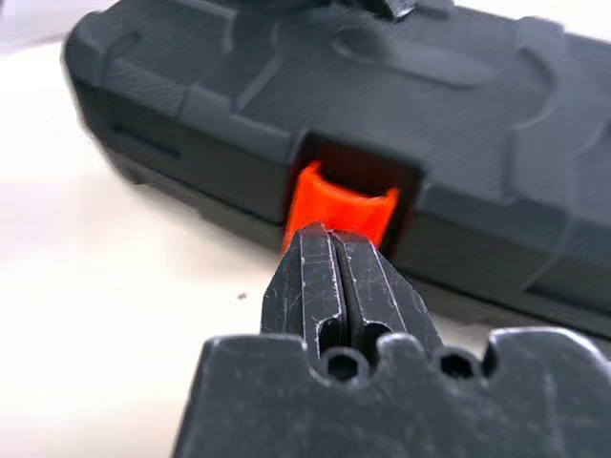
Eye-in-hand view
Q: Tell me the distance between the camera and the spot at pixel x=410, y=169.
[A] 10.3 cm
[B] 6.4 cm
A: A
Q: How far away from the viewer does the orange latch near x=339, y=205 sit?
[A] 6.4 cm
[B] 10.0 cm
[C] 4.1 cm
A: B
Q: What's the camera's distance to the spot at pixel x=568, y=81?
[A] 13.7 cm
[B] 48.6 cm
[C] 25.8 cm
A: A
